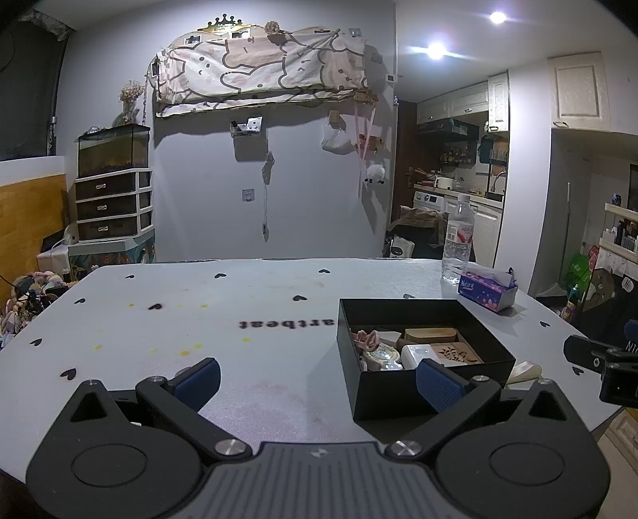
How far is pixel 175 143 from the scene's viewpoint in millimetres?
1108

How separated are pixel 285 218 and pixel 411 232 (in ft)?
1.936

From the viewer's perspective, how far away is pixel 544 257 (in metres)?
1.492

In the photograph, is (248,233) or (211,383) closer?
(211,383)

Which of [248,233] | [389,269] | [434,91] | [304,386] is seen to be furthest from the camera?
[434,91]

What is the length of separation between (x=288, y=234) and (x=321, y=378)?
1.060 m

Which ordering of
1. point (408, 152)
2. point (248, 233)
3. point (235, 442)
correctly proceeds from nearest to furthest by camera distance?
point (235, 442) < point (248, 233) < point (408, 152)

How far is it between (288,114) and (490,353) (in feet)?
3.984

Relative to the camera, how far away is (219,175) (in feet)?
3.954

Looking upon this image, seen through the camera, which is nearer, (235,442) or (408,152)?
(235,442)

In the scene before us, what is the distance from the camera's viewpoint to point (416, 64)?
176.2 centimetres

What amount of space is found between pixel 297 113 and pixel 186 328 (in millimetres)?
1083

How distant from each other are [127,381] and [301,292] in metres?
0.378

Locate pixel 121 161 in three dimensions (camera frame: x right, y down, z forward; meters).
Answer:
(-0.802, -0.529, 0.929)

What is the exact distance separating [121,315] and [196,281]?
205 mm

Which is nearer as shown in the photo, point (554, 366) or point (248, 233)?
point (554, 366)

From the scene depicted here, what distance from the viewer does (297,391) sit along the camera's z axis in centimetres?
34.2

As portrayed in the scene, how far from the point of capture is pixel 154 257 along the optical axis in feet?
4.221

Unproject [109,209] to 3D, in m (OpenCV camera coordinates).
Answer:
(-0.858, -0.335, 0.970)

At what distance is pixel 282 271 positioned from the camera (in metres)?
0.719

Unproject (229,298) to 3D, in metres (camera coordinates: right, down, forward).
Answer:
(-0.176, 0.014, 0.570)

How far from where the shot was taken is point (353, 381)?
12.00 inches

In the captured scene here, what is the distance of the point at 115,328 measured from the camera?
0.429 metres
